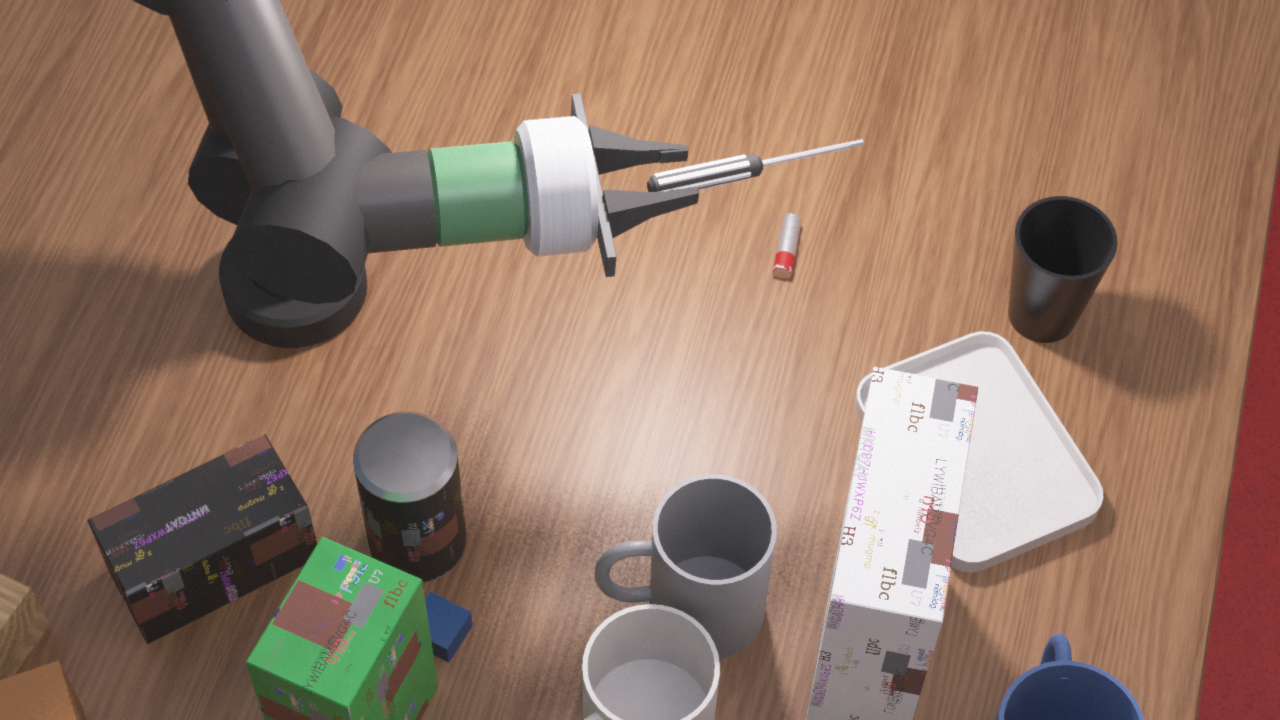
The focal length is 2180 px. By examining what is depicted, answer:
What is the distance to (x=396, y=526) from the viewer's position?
4.571ft

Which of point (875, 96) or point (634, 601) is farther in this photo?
point (875, 96)

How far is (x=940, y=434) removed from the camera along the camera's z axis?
1.277m

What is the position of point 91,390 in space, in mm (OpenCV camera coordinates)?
(-387, 22, 1541)

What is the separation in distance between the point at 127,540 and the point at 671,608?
0.351 meters

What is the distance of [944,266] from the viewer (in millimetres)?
1610

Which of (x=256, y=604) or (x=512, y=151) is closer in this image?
(x=512, y=151)

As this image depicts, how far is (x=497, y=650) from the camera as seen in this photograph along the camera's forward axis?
1.440 meters

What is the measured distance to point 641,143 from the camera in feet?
4.483

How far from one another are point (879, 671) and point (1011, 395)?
0.333 meters

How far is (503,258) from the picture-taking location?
1.608 m

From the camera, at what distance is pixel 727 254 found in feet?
5.292

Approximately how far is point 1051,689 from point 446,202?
47.6 cm

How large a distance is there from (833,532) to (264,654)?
1.380 ft

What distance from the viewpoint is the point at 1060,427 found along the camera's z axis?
152.2 cm

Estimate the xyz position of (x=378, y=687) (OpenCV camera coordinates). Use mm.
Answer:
(-155, 194, 1290)

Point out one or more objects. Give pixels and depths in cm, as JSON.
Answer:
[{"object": "box", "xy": [205, 538], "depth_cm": 139.9}, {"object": "mug", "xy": [1067, 690], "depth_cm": 134.6}]

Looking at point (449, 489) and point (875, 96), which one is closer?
point (449, 489)
